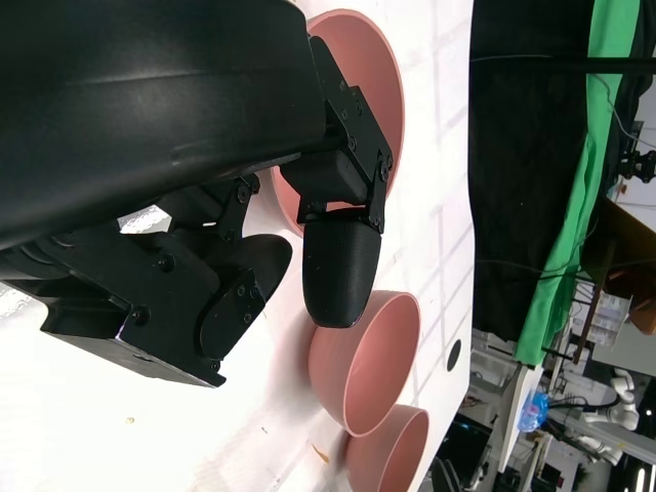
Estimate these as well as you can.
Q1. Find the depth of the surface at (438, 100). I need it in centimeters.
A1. 42.2

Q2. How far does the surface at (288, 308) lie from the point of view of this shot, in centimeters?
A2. 30.5

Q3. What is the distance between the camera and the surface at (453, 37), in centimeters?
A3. 40.6

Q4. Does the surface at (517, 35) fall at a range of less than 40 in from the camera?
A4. yes

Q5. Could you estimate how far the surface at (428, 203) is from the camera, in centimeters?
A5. 47.3

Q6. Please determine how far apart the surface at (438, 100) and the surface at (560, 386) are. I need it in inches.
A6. 132.7

